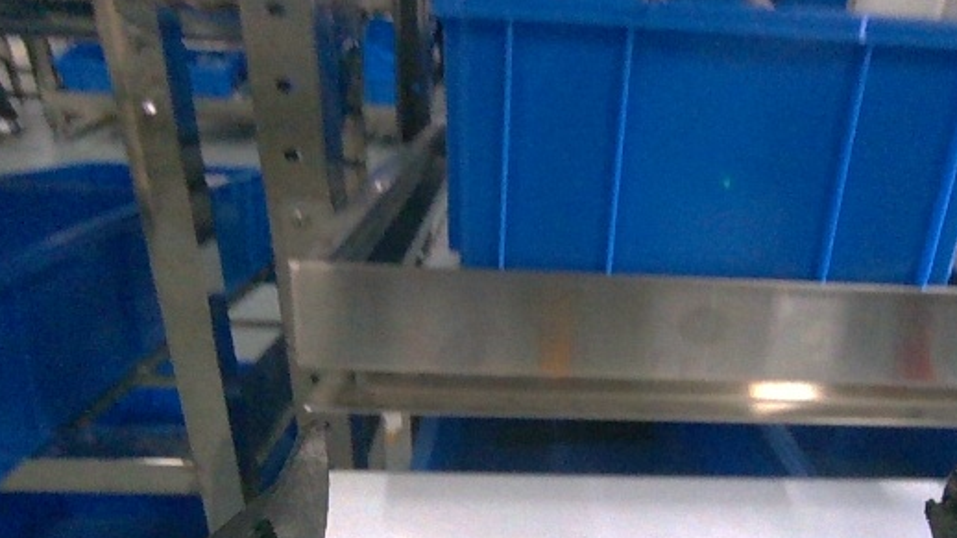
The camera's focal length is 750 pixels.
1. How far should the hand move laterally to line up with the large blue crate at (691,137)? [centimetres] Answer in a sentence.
The lateral move that lines the hand up with the large blue crate at (691,137) is 7.2 centimetres right.
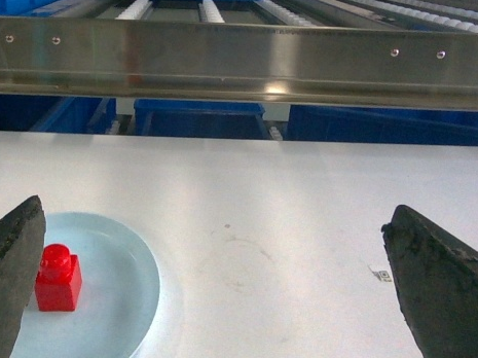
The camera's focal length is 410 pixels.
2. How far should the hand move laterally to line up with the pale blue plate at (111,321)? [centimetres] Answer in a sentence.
The lateral move that lines the hand up with the pale blue plate at (111,321) is 6.9 centimetres left.
